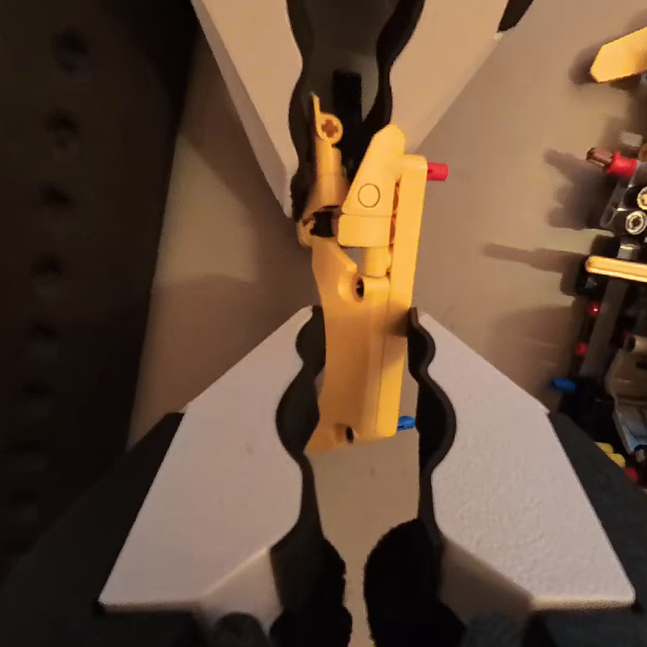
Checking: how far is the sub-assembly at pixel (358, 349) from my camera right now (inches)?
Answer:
5.7 inches
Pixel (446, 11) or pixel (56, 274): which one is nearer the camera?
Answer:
pixel (446, 11)
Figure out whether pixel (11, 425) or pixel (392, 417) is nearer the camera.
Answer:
pixel (392, 417)
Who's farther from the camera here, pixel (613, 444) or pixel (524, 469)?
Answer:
pixel (613, 444)
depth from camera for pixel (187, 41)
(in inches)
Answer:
6.6 inches
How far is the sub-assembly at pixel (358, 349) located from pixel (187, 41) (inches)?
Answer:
4.3 inches
